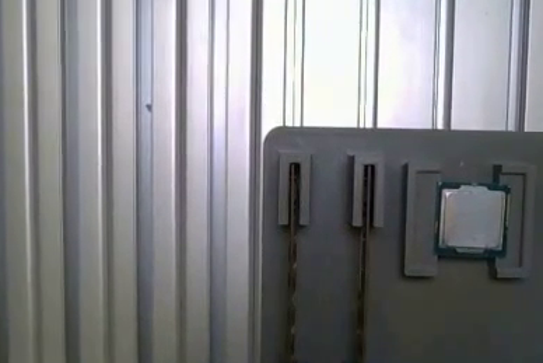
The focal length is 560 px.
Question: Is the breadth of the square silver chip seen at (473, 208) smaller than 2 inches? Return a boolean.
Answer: True

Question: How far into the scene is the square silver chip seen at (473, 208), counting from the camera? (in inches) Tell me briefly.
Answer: Looks like 10.8 inches.

